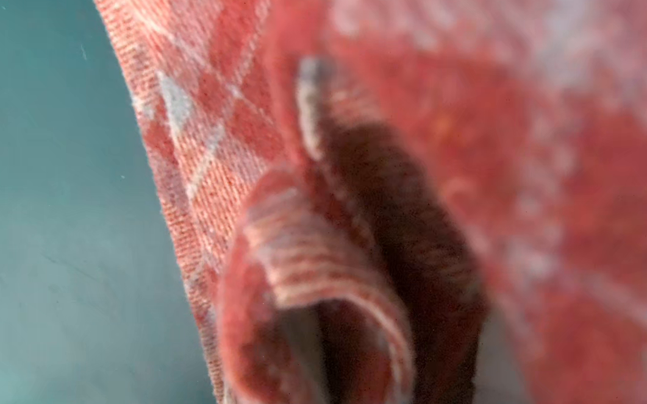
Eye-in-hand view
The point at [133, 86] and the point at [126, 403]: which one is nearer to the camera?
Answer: point at [133, 86]
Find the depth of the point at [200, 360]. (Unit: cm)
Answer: 19.3
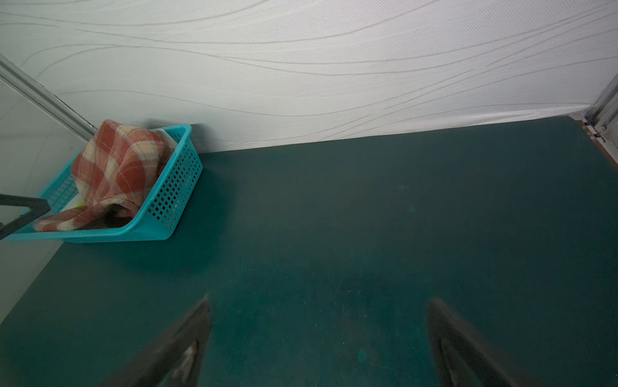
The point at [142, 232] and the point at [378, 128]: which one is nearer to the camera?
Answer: point at [142, 232]
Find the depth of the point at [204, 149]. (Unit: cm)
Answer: 62.1
